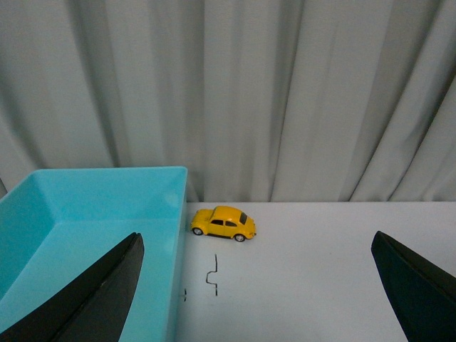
fingertips → the yellow beetle toy = 14 inches
the blue bin at (181,213) approach-axis distance ahead of gripper = 8 inches
